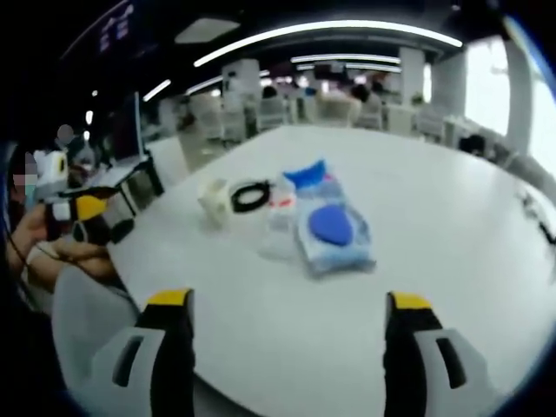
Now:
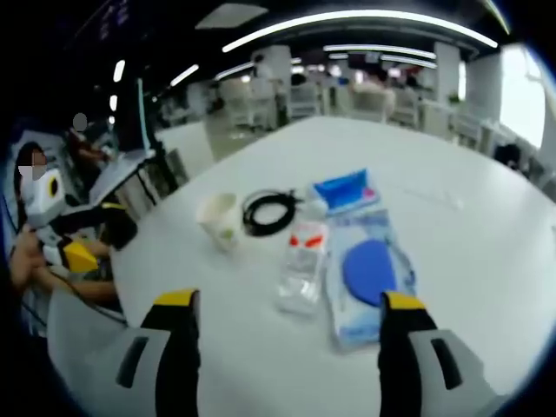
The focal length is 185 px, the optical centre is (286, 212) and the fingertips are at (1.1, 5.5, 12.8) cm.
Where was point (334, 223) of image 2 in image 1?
[301, 198]
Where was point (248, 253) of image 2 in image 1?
[234, 225]
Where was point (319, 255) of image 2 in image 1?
[290, 221]
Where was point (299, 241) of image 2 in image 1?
[274, 213]
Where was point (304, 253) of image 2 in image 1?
[279, 221]
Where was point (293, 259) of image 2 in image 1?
[270, 226]
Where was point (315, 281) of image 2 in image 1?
[289, 238]
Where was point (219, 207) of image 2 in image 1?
[214, 187]
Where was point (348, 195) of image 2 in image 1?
[311, 180]
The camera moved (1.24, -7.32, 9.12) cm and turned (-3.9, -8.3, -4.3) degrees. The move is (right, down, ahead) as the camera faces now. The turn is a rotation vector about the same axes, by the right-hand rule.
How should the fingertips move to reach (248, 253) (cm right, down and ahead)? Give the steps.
In image 1: (234, 225)
Lens distortion: small
With the camera's turn undone = (234, 225) rotated by (3.9, 8.3, 4.3) degrees = (262, 209)
Shift in y = 209 - 253 = -44 px
Pixels from centre = 209 - 212 = -3 px
Depth = (focal length · move down - pixels from centre · move ahead) / shift = (185 · (-7.32) - (-3) · 9.12) / (-44) = (-1354.2 - (-27.36)) / (-44) = -1326.84 / (-44) = 30.2 cm
Right of the camera ≈ -6.3 cm
Down from the camera ≈ 6.9 cm
From the fingertips = (right, down, depth) - fingertips = (-6.3, 6.9, 30.2) - (1.1, 5.5, 12.8) = (-7.4, 1.4, 17.4) cm
Between the fingers? no
